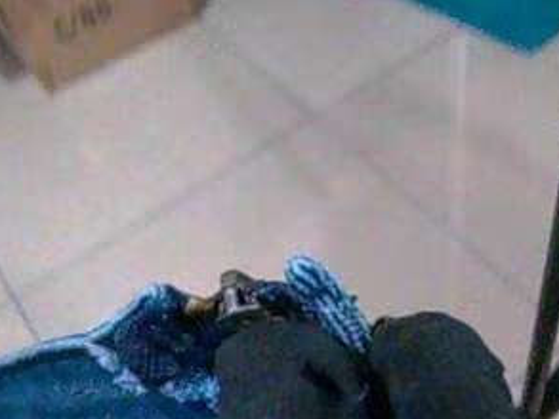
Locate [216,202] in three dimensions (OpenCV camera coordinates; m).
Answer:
(-0.101, -0.009, 1.238)

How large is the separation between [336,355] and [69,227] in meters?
1.245

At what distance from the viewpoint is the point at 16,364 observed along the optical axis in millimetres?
137

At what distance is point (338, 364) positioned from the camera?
7.7 cm

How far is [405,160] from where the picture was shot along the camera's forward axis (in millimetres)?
1211

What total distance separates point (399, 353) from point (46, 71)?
1.532 metres

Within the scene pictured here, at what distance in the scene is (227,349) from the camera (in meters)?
0.083

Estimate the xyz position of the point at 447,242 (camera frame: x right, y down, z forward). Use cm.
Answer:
(24.1, 4.9, 109.2)

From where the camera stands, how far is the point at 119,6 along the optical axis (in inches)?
59.24

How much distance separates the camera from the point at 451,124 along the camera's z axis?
124.3 centimetres

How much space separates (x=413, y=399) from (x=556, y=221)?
0.552 m

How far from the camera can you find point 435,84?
1.310 m

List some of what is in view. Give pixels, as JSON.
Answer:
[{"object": "waistband", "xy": [166, 359]}]

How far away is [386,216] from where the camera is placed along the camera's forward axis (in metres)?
1.145
